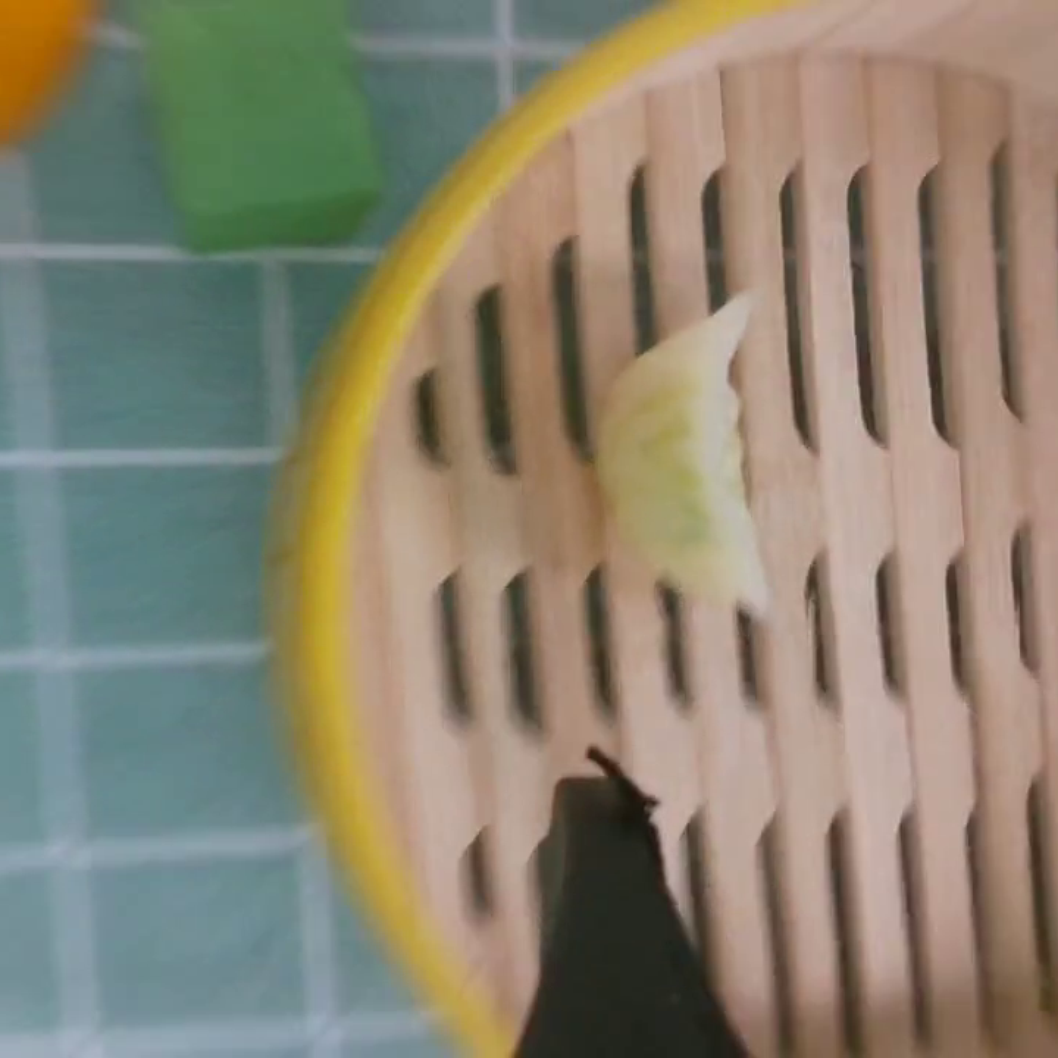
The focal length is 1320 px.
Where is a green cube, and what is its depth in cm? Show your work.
Pixel: (262, 112)
Edges: (162, 136), (364, 98)
Apparent span = √((364 - 162)² + (136 - 98)²) = 206 px
Real span ≈ 3.5 cm
Depth = focal length × real span / apparent span = 1320 × 3.5 / 206 = 22.4 cm
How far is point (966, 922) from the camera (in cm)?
25.7
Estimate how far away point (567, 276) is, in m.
0.240
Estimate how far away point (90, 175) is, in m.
0.251
